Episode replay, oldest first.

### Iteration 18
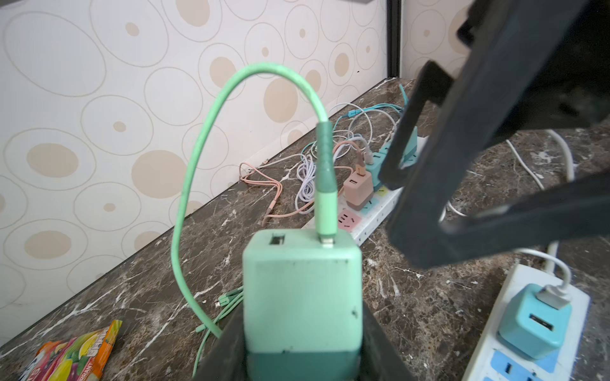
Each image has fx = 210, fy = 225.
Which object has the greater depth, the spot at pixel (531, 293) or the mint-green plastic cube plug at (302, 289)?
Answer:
Of the spot at pixel (531, 293) and the mint-green plastic cube plug at (302, 289), the one with the larger depth is the spot at pixel (531, 293).
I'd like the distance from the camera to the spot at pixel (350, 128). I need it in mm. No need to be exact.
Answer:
The range from the camera to the spot at pixel (350, 128) is 558 mm.
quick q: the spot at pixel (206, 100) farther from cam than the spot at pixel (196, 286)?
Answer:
Yes.
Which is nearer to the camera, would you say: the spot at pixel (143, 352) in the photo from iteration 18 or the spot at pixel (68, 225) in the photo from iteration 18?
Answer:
For the spot at pixel (143, 352) in the photo from iteration 18 versus the spot at pixel (68, 225) in the photo from iteration 18, closer to the camera is the spot at pixel (143, 352) in the photo from iteration 18.

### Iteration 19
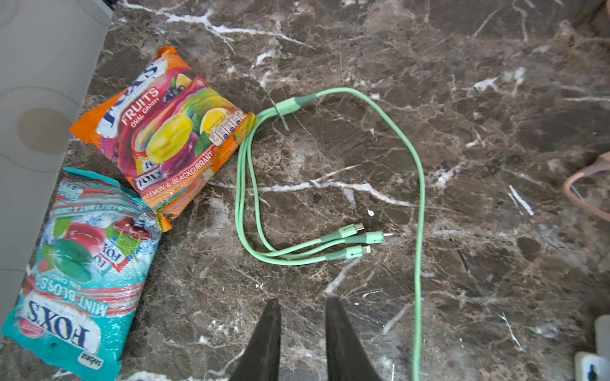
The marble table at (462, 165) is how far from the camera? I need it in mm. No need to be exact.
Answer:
Measured from the camera, the marble table at (462, 165) is 185 mm away.
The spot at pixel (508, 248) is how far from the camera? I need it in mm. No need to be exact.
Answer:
The photo places the spot at pixel (508, 248) at a depth of 169 mm.
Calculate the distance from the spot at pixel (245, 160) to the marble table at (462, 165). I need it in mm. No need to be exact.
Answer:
The estimated distance from the marble table at (462, 165) to the spot at pixel (245, 160) is 200 mm.
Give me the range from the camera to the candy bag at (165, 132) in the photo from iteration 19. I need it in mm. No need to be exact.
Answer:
By my estimate, the candy bag at (165, 132) in the photo from iteration 19 is 202 mm from the camera.
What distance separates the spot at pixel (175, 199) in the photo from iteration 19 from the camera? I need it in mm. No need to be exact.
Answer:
From the lens, the spot at pixel (175, 199) in the photo from iteration 19 is about 192 mm away.
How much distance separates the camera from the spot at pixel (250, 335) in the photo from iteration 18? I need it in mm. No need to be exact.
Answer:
The spot at pixel (250, 335) in the photo from iteration 18 is at a depth of 69 mm.
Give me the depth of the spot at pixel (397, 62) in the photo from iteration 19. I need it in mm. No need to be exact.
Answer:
The range from the camera to the spot at pixel (397, 62) in the photo from iteration 19 is 210 mm.
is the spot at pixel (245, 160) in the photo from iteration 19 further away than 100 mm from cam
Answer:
Yes.
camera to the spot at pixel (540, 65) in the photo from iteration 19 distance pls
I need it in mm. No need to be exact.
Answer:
The spot at pixel (540, 65) in the photo from iteration 19 sits 189 mm from the camera.
